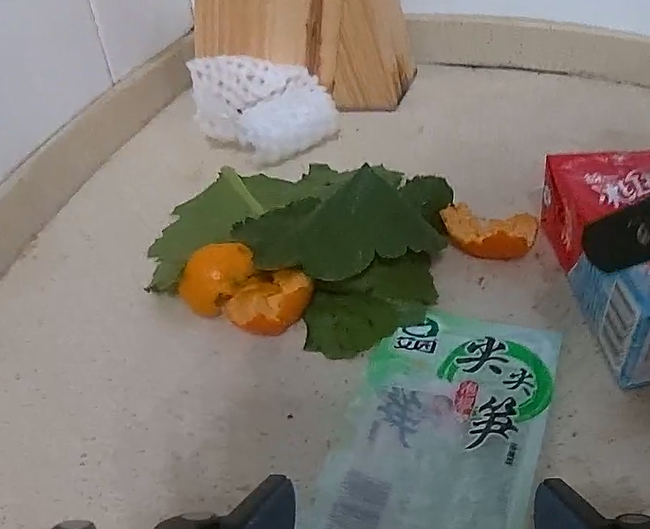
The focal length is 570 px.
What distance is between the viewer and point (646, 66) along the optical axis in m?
0.370

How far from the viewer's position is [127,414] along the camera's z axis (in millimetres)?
220

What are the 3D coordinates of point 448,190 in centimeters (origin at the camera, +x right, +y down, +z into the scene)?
(5.8, -3.6, 26.3)

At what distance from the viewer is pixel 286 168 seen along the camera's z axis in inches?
13.49

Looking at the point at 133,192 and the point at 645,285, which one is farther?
the point at 133,192

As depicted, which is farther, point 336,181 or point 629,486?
point 336,181

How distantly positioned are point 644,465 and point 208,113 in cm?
31.2

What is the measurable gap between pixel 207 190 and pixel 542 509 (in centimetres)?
26.5

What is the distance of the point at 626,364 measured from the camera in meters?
0.177

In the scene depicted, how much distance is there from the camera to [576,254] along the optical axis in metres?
0.218

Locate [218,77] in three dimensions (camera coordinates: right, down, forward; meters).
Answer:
(-0.072, -0.124, 0.354)

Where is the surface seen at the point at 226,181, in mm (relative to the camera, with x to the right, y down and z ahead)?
(-59, -50, 328)

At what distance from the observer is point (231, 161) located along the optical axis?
14.24 inches

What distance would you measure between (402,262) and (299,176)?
0.404ft

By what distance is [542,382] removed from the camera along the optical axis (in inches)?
7.60

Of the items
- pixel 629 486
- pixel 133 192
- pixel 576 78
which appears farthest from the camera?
pixel 576 78

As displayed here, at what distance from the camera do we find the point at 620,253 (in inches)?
5.36

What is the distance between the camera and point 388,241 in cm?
22.9

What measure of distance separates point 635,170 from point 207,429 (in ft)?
0.701

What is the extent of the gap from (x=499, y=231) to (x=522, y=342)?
0.055m

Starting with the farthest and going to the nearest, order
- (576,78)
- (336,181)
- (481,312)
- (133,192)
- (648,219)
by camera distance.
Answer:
(576,78) → (133,192) → (336,181) → (481,312) → (648,219)

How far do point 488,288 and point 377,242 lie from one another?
54mm
